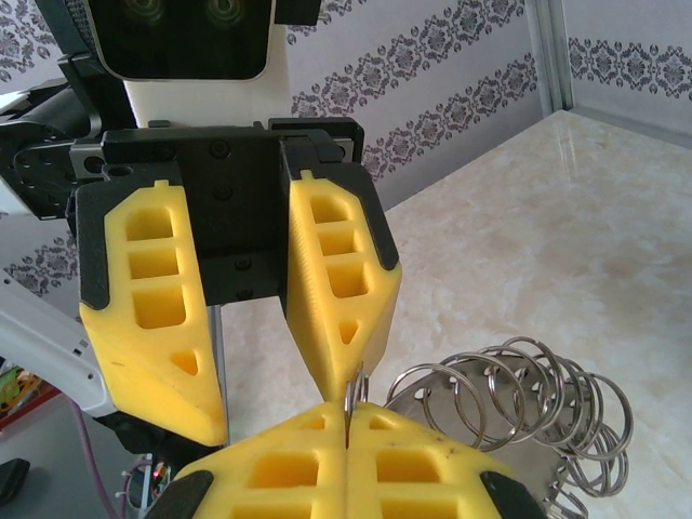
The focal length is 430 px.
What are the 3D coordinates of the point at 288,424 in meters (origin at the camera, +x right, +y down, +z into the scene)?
(-0.011, 0.030, 0.080)

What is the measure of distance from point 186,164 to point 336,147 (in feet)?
0.15

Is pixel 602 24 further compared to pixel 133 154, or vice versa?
pixel 602 24

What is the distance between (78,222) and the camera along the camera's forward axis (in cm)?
10.2

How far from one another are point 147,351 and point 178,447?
0.47m

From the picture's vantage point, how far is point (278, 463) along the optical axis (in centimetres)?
7.2

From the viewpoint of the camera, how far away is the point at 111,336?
8.9 centimetres

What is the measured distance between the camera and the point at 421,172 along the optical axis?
31.46 inches

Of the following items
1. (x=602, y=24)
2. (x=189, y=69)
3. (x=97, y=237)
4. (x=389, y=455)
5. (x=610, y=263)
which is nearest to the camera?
(x=389, y=455)

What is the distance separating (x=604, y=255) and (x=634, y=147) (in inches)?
8.69

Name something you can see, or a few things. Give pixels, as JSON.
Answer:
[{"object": "small rings", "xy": [517, 393]}]

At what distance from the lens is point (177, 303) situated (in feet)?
0.33

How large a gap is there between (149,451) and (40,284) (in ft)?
1.32

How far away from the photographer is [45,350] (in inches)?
15.26

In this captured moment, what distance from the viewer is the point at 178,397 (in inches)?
3.44

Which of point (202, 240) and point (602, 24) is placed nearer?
point (202, 240)

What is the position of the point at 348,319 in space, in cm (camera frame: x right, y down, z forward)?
(0.1, 1.4, 10.5)

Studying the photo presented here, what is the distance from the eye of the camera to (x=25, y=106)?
233 mm
